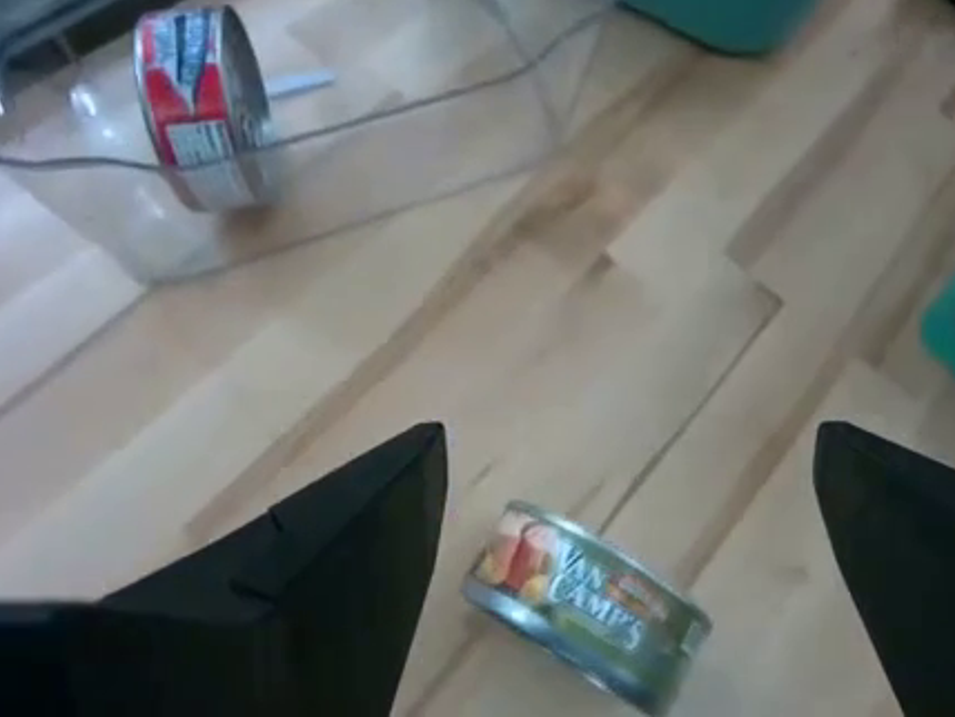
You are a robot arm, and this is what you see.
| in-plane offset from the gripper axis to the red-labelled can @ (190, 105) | Left 0.158 m; up 0.040 m. |
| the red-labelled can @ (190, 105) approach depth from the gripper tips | 0.190 m. |
